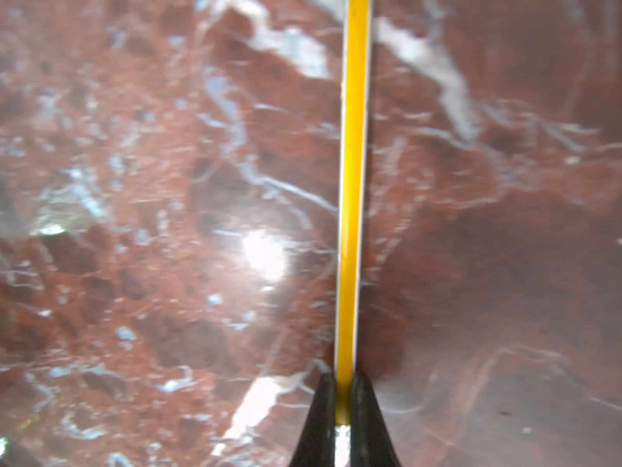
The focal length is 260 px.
**Question:** gripper axis vs the yellow pencil: inside 4.3 cm?
**Answer:** No

**Question:** Estimate the distance from the camera to the yellow pencil. Report lengths in cm.
**Answer:** About 6.8 cm

